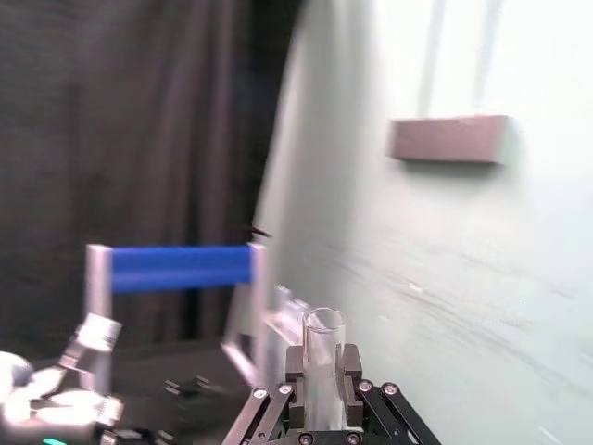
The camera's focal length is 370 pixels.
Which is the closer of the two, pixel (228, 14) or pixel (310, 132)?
pixel (228, 14)
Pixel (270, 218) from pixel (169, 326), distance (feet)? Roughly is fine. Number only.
2
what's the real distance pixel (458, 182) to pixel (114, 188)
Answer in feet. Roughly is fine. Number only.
4
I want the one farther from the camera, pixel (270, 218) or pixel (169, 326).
pixel (270, 218)
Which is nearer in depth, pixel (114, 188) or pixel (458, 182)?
pixel (458, 182)
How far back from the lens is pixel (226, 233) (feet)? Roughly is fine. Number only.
4
